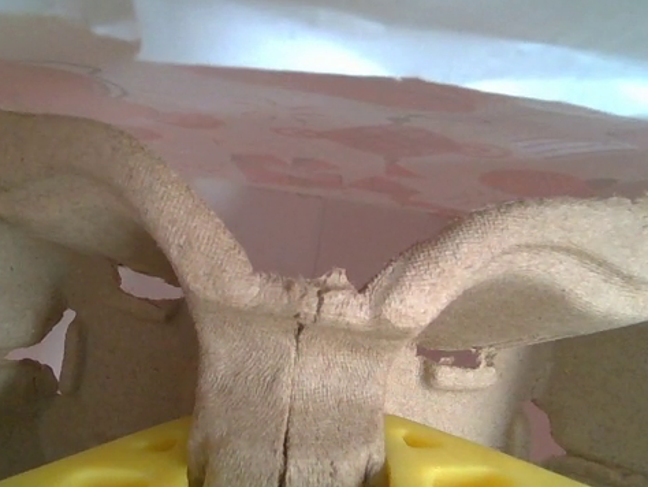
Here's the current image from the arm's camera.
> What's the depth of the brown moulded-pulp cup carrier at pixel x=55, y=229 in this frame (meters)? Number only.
0.087
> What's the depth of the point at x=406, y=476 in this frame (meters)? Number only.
0.070
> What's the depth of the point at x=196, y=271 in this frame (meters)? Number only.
0.068
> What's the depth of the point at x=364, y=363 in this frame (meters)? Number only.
0.072
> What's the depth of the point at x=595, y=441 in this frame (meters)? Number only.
0.125
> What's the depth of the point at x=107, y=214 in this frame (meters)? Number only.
0.081
